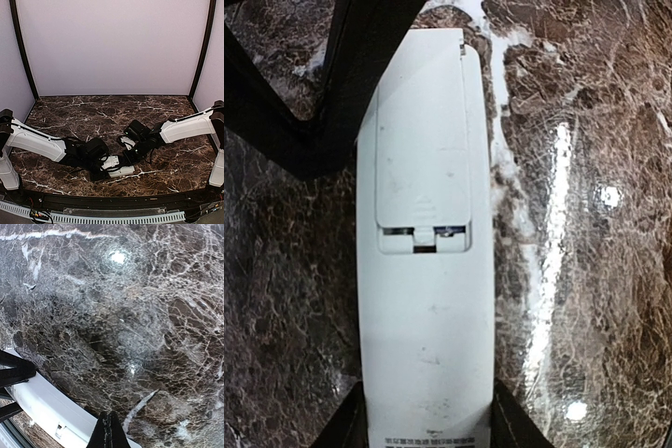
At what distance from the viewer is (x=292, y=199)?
0.10 meters

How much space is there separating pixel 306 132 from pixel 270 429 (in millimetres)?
110

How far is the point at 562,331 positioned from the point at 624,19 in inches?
5.44

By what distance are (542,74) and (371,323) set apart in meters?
0.10

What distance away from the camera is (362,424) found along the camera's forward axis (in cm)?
7.6

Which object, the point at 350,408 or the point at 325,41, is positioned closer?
the point at 350,408

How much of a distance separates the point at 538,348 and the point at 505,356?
0.037ft

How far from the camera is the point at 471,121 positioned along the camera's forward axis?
3.27 inches

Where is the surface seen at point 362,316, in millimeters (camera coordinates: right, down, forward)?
(-22, 24, 77)

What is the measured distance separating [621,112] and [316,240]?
12.2cm

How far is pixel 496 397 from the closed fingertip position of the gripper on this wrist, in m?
0.02

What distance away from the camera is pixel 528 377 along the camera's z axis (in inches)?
3.84

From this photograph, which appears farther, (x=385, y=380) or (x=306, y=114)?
(x=306, y=114)

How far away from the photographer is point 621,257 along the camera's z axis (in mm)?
102

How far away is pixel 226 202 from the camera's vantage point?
10.1 centimetres

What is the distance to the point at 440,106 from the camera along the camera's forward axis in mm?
83

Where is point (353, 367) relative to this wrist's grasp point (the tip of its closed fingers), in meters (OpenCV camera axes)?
(-0.026, -0.006, 0.005)

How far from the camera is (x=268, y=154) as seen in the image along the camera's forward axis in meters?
0.07

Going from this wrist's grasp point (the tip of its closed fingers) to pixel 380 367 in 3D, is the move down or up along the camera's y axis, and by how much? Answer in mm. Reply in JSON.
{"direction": "up", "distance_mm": 17}

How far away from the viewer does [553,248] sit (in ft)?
0.34

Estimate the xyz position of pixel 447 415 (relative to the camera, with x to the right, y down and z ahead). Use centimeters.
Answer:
(0.1, 5.1, 7.5)

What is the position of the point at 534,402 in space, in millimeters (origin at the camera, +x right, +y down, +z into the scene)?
(31, 61, 97)

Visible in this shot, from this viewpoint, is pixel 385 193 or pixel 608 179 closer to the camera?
pixel 385 193

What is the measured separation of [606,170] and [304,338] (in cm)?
12.1

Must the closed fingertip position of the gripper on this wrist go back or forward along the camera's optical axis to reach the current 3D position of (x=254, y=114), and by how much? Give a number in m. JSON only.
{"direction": "back", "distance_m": 0.034}
